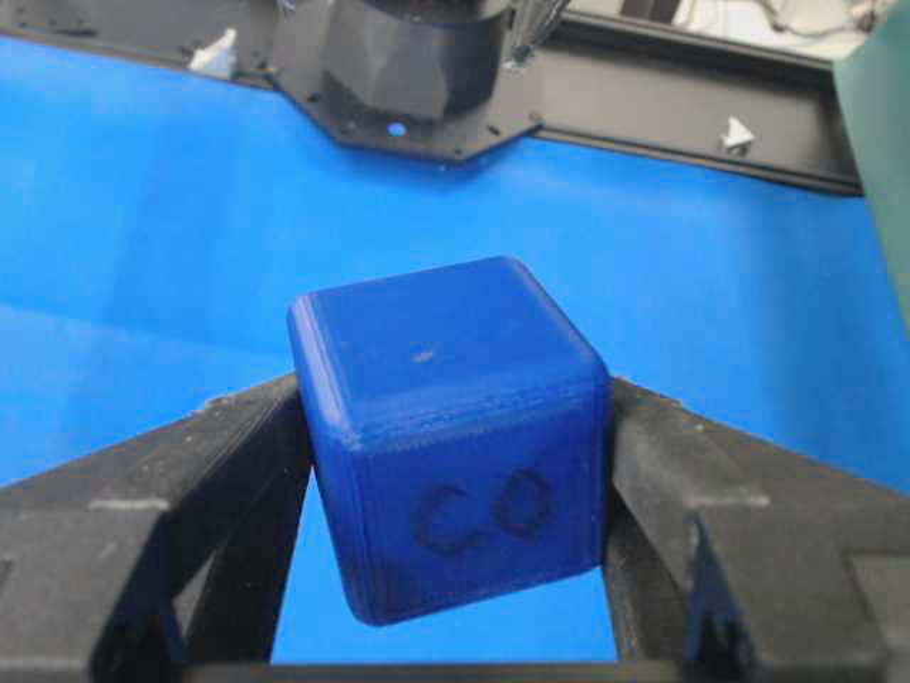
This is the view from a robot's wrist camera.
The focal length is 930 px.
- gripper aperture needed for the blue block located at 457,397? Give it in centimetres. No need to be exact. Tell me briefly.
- The blue block located at 457,397 measures 4 cm across.
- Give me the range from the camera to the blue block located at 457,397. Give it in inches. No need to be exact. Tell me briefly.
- The camera sees the blue block located at 457,397 at a depth of 5 in.
